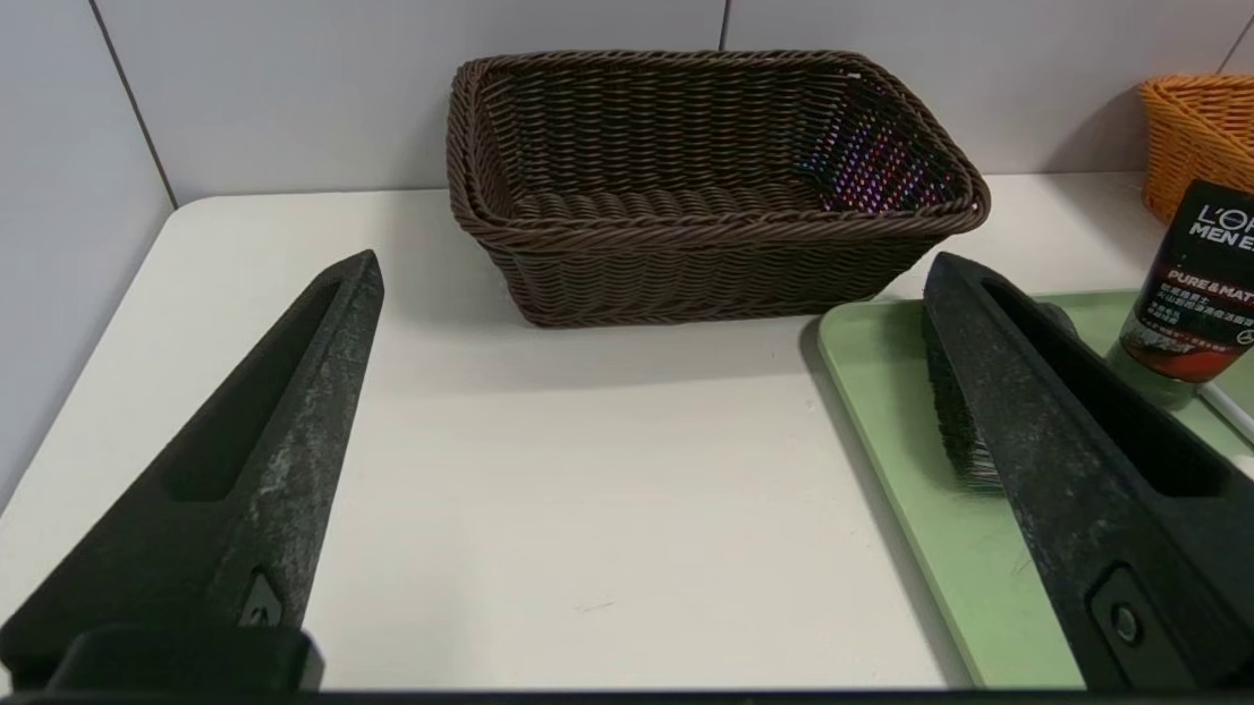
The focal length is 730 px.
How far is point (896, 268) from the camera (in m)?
0.427
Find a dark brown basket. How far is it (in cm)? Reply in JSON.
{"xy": [713, 185], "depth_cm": 55.6}
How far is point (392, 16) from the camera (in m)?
0.473
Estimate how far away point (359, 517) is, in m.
0.351
